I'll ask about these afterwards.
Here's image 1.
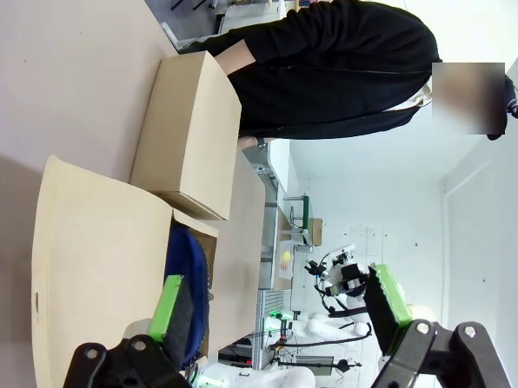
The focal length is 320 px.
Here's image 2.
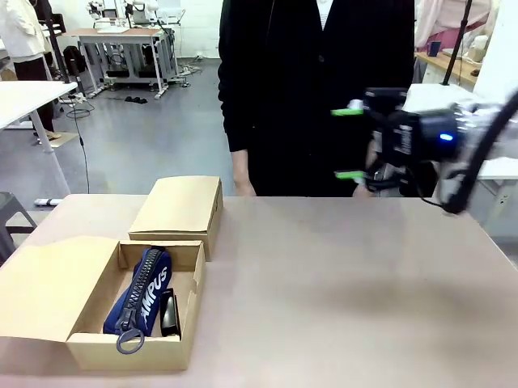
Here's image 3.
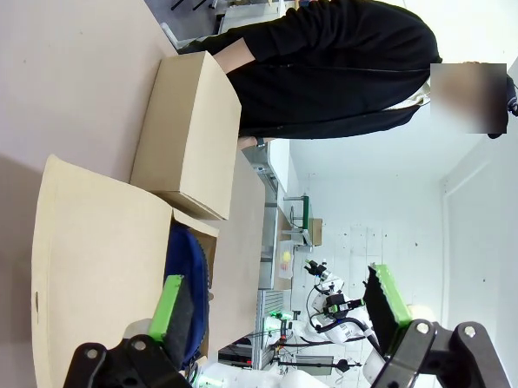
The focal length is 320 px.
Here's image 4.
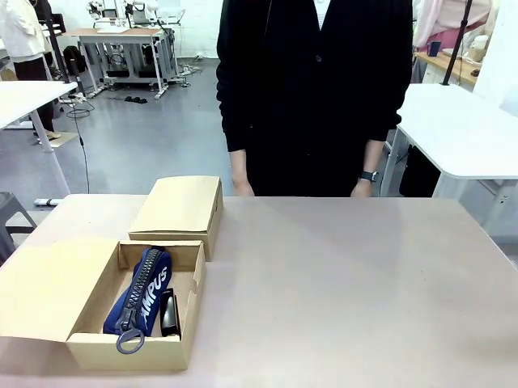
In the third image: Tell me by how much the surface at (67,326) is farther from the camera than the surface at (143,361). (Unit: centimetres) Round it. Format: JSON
{"value_cm": 12}
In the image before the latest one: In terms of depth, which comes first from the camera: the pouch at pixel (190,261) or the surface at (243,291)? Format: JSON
{"value": "pouch at pixel (190,261)"}
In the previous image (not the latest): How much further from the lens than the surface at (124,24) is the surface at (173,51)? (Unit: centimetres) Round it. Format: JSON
{"value_cm": 14}
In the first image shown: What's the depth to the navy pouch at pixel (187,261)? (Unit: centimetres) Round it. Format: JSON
{"value_cm": 43}
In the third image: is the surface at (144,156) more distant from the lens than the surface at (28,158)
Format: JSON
{"value": true}
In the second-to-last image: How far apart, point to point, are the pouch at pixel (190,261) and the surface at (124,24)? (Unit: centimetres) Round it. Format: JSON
{"value_cm": 36}
